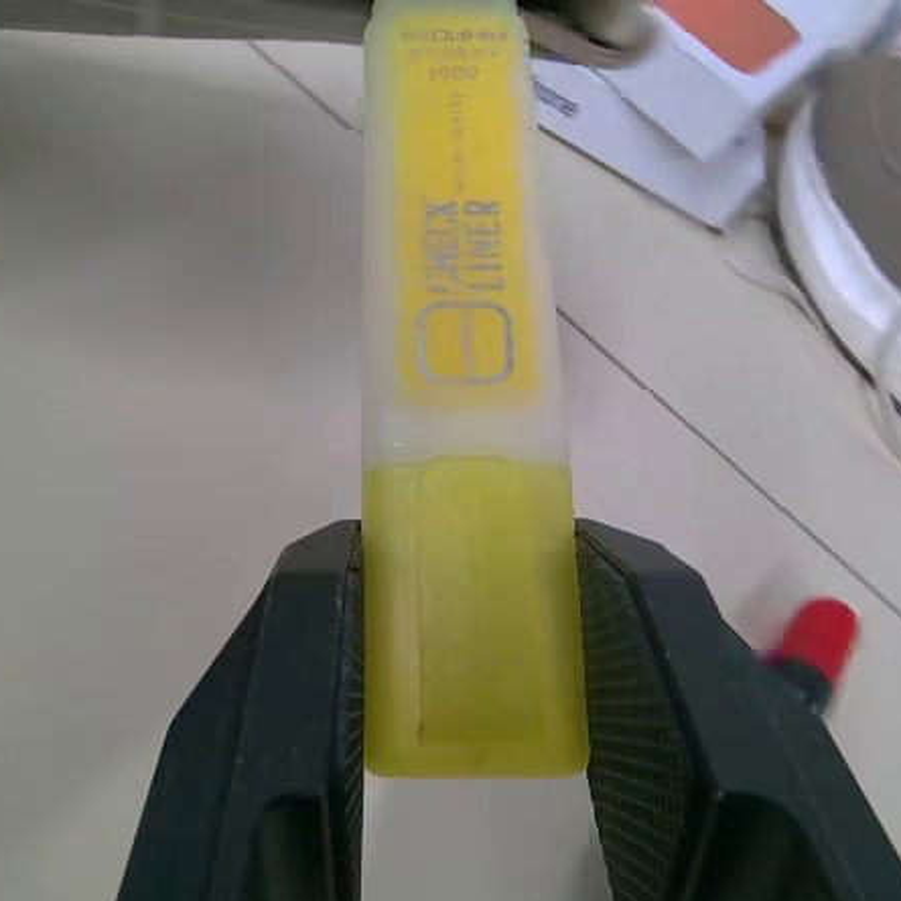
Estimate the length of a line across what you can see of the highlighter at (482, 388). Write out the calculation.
True span ~ 2.4 cm
Edges: (366, 391), (561, 387)
Span in pixels = sqrt((561 - 366)**2 + (391 - 387)**2) = 195 px
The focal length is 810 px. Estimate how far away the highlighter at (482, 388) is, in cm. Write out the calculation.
Depth = focal length * true span / span in pixels = 810 * 2.4 / 195 = 10.0 cm
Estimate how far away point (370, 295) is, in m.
0.105
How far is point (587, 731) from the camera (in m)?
0.083
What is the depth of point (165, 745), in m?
0.063
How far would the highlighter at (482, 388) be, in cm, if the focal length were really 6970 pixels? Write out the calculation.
Depth = focal length * true span / span in pixels = 6970 * 2.4 / 195 = 85.8 cm
